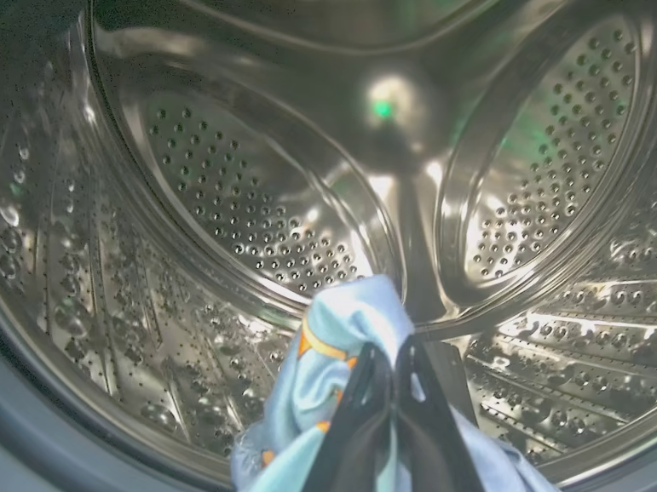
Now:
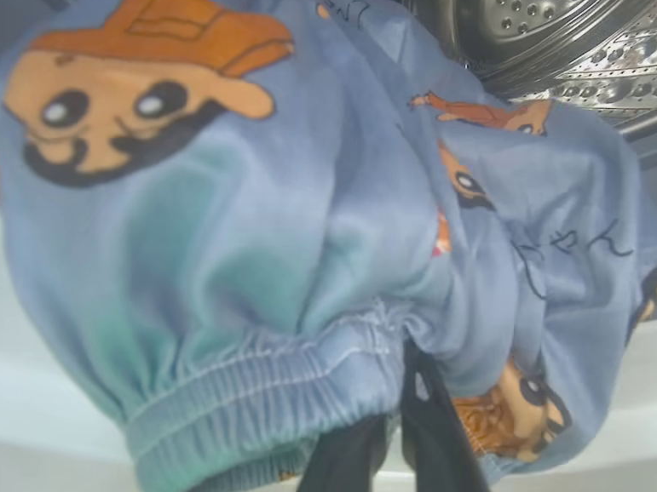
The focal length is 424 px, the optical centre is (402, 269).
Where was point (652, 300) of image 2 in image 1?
out of view
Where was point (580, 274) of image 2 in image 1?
out of view
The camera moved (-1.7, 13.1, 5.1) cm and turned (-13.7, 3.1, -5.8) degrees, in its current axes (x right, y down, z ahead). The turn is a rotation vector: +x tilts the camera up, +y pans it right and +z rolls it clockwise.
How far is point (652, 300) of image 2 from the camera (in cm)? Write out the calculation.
Match in image 1: out of view, so can't triangulate
Depth: about 10.9 cm
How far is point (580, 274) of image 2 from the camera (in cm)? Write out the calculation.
Match in image 1: out of view, so can't triangulate
Depth: about 11.0 cm
